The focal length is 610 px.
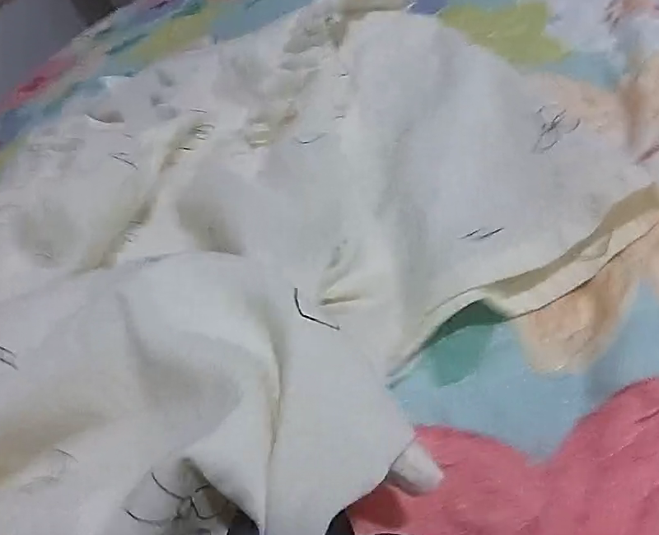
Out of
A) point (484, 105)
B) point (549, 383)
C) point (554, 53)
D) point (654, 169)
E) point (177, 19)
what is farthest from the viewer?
point (177, 19)

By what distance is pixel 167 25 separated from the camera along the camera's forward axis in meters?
0.692

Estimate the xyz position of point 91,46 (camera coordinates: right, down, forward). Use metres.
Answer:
(-0.351, -0.352, 0.852)

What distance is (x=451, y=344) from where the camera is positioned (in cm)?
19.0

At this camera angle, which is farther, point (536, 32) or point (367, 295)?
point (536, 32)

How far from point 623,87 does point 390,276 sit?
14.6cm

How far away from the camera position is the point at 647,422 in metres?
0.144

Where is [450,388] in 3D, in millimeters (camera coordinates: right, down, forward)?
(36, 35, 178)

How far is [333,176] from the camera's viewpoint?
24.4cm

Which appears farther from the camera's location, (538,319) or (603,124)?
(603,124)

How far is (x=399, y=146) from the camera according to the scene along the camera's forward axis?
0.815 ft

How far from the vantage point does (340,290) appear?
0.672ft

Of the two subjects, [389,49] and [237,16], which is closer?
[389,49]

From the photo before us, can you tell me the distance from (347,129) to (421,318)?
11.2 centimetres

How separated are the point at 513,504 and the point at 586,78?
20.2 cm

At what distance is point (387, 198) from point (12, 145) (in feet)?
1.936

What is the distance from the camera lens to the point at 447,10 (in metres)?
0.364

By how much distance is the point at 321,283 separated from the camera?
0.675ft

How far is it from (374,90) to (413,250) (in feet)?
0.376

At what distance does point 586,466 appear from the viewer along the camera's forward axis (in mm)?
143

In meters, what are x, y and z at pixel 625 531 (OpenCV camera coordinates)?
(0.073, 0.060, 0.127)

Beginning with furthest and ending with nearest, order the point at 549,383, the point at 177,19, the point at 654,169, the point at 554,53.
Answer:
1. the point at 177,19
2. the point at 554,53
3. the point at 654,169
4. the point at 549,383

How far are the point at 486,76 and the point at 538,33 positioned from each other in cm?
7.8
